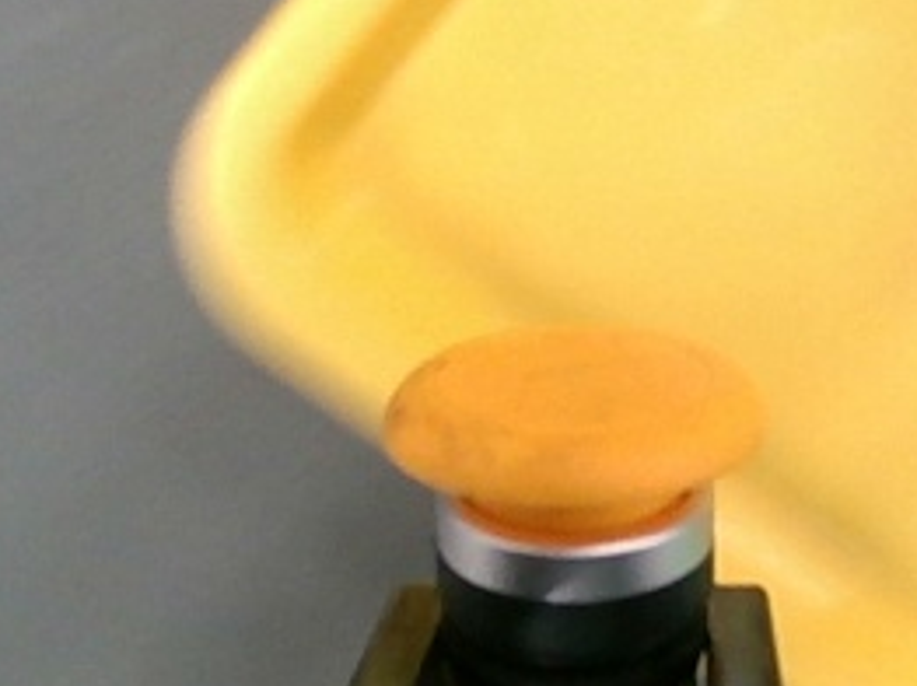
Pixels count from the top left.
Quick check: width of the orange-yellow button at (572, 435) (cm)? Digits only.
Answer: 3.9
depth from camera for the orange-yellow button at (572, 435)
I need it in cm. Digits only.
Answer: 13.8
